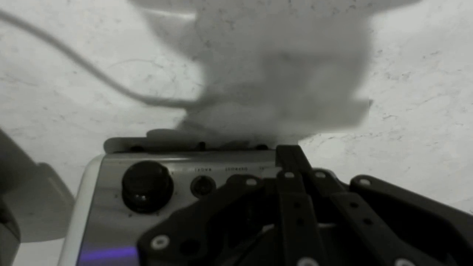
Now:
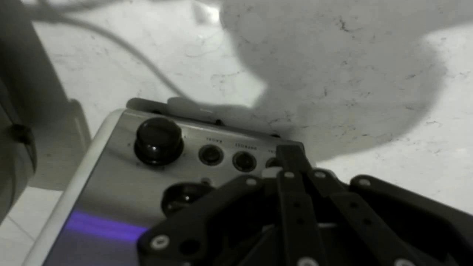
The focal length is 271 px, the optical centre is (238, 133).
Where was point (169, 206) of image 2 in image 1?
hidden
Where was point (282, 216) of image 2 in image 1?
on the gripper
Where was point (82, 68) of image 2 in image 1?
[42, 136]
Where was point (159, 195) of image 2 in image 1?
hidden
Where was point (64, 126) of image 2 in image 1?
[39, 186]
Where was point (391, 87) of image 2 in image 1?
[343, 96]
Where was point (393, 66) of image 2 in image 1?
[340, 80]
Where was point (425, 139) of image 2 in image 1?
[386, 131]
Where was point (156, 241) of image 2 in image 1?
on the gripper
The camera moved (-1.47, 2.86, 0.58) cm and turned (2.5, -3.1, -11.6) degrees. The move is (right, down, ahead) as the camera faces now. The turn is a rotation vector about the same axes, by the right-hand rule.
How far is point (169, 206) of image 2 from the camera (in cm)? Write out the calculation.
Match in image 1: hidden, so can't triangulate
Estimated depth ≈ 15.6 cm
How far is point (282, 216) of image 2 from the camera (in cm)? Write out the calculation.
Match in image 1: it moves with the camera, so can't triangulate
Estimated depth ≈ 9.1 cm
